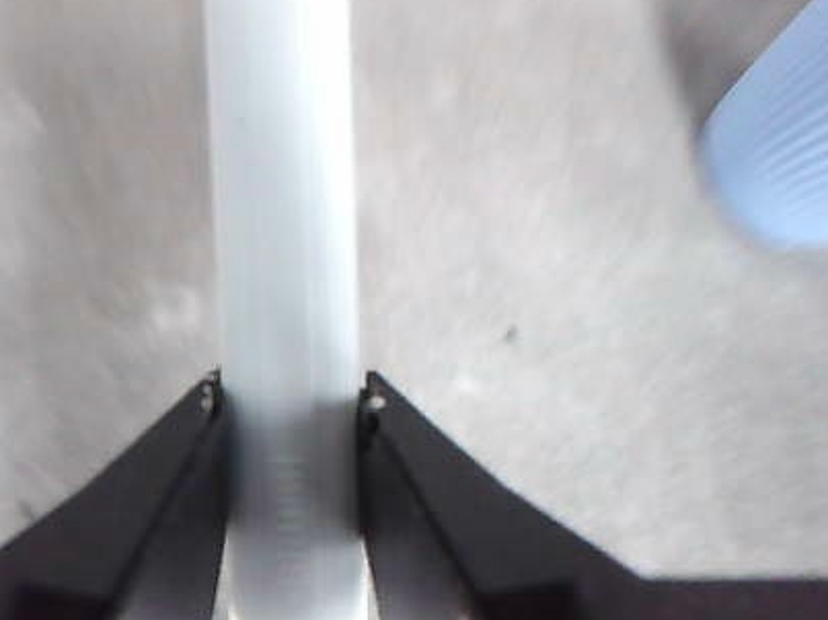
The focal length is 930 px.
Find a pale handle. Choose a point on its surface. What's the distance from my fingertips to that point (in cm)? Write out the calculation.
Where the fingertips would meet: at (292, 405), depth ≈ 13.3 cm
Pale handle: at (280, 134), depth ≈ 11.4 cm
Ahead = object depth - fingertip depth = 11.4 - 13.3 = -1.9 cm
Right of the fingertips ≈ -0.1 cm
Down from the fingertips ≈ -3.7 cm
Distance = √(ahead² + right² + down²) = √((-1.9)² + (-0.1)² + (-3.7)²) = 4.2 cm
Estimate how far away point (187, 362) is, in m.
0.26
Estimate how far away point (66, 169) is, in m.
0.28
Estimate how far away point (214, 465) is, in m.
0.12
